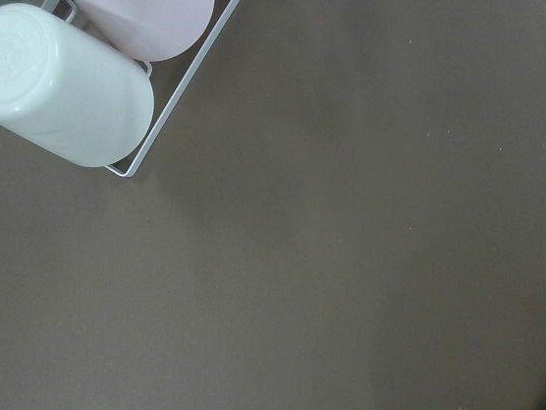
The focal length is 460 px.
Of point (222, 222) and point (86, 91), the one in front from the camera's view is point (86, 91).
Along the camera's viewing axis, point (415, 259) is 36.8 centimetres out.
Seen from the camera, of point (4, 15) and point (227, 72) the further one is point (227, 72).
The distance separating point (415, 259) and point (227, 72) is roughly 21.5 centimetres.
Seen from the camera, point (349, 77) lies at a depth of 37.1 centimetres.
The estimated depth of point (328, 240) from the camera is 37.1 centimetres.
